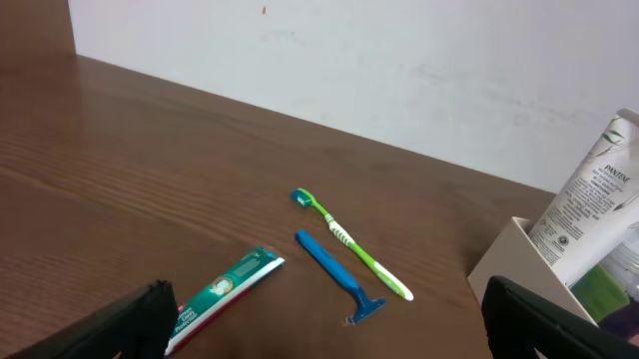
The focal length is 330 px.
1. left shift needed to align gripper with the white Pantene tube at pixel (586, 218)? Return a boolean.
False
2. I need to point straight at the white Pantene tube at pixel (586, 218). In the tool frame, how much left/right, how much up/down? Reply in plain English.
The alignment correction needed for the white Pantene tube at pixel (586, 218) in the tool frame is 20.9 cm to the right and 6.7 cm down.
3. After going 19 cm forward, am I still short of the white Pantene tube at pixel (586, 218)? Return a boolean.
False
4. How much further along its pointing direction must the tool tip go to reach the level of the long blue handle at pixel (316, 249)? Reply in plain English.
In the pointing direction, the distance still to close between the jaws and the long blue handle at pixel (316, 249) is 19.2 cm.
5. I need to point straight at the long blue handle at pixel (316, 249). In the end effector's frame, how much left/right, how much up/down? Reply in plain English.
To line the gripper up with the long blue handle at pixel (316, 249) in its own frame, it should move 0.6 cm to the left and 13.4 cm down.
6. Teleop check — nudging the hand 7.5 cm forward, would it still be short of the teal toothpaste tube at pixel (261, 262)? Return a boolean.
True
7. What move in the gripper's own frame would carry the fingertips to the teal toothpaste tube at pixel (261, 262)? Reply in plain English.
Measured from the fingertips in the gripper's own frame, the teal toothpaste tube at pixel (261, 262) lies 5.5 cm to the left, 12.5 cm down and 16.1 cm forward.
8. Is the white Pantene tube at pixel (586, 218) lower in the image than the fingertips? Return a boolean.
False.
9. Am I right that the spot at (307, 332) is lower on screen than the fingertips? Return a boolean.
True.
